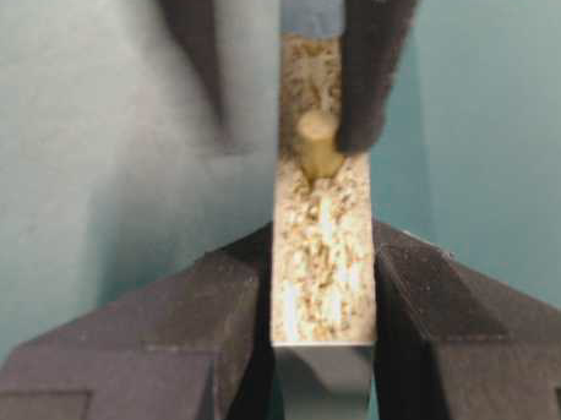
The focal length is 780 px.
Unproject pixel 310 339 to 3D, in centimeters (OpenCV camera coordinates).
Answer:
(0.5, 2.1, 12.4)

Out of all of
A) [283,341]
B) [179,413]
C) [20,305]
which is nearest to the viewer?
[179,413]

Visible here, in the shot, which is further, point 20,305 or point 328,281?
point 20,305

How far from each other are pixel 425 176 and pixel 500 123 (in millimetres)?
28

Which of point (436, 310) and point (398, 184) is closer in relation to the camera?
point (436, 310)

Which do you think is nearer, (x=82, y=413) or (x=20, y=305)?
(x=82, y=413)

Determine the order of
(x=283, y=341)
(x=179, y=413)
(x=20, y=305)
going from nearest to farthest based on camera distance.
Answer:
(x=179, y=413) → (x=283, y=341) → (x=20, y=305)

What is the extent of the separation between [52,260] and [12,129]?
4.5 centimetres

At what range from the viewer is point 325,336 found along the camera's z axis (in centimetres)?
12.4

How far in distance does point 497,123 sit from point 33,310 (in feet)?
0.426

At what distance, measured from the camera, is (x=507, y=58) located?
223 mm

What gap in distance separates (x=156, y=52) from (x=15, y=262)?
0.074 meters

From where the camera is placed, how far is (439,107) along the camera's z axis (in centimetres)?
21.5

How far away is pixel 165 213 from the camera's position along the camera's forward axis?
0.652ft

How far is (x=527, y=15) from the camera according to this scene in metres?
0.232

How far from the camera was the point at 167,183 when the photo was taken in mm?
204

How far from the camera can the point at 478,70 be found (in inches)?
8.72

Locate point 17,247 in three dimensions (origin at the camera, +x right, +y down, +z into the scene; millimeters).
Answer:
(-66, 10, 197)

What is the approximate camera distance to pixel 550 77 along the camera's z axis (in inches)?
8.60

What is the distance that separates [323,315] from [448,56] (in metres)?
0.124

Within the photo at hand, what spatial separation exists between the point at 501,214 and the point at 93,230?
0.104m

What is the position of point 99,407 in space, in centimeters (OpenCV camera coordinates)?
(-1.8, 2.0, 7.9)

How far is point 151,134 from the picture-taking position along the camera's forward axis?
21.3 cm
